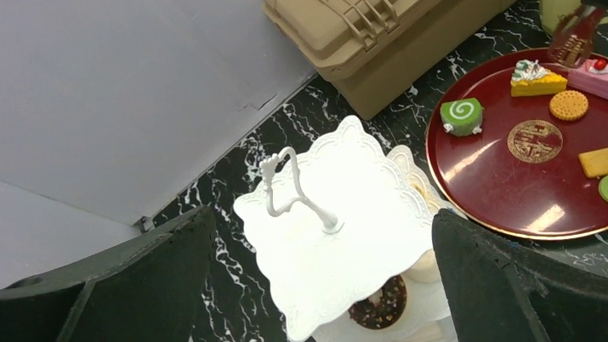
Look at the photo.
Would sliding the chocolate donut seen at (376, 313) rightward in the image start closing the horizontal gap to the yellow cake seen at (534, 80)?
Answer: yes
If this photo were turned upside down, would the pink cake seen at (596, 77) show up to the right or left of the chocolate donut seen at (376, 313)?
Answer: left
After a quarter turn clockwise of the image, which of the pink cake seen at (596, 77) or the chocolate donut seen at (376, 313) lies closer to the left edge?
Answer: the chocolate donut
Where would you grab the dark red tray seen at (529, 196), its left or right side, to pull it in toward the middle of the image?
Answer: left
If a printed copy of the photo were rotated by 180 degrees once, where would the dark red tray seen at (529, 196) be, left or right?
Answer: left
